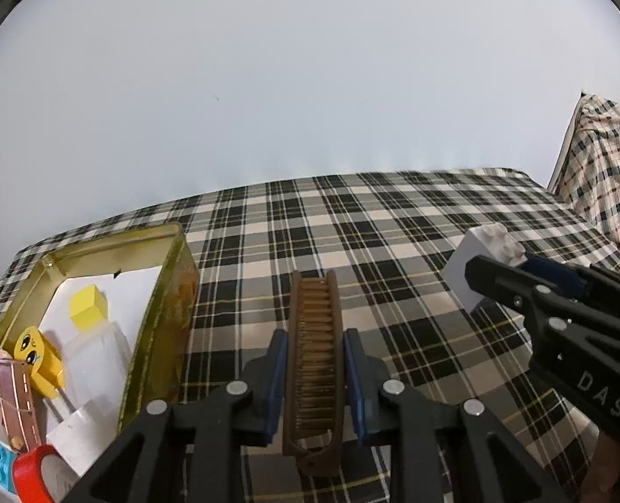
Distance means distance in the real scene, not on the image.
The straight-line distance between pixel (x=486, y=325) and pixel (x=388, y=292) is 8.2 cm.
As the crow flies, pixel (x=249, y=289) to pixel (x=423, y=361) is 13.7 cm.
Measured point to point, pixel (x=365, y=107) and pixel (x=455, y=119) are 16.9 cm apart.
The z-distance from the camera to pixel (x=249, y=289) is 20.3 cm.
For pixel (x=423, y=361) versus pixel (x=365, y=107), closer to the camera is pixel (x=423, y=361).
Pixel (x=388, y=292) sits 19.5 cm from the camera.
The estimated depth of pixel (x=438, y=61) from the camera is 29.7 cm.
